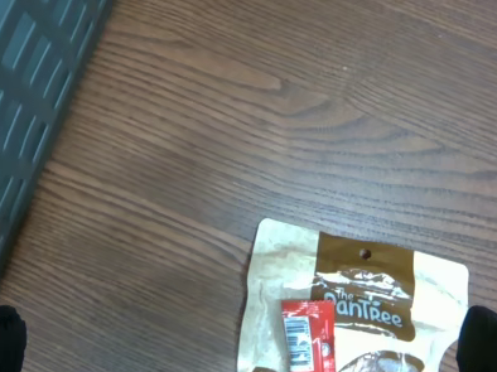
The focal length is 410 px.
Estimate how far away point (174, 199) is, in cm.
29.7
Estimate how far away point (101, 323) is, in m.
0.286
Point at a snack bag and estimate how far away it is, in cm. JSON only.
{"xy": [397, 290], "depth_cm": 27.7}
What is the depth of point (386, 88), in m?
0.313
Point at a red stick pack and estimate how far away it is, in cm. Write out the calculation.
Location: (307, 314)
Endpoints: (289, 356), (333, 355)
Apparent size = sqrt((333 - 289)^2 + (356 - 355)^2) = 44 px
Real size: about 2.8 cm
Depth = focal length * real size / apparent size = 410 * 2.8 / 44 = 26.1 cm
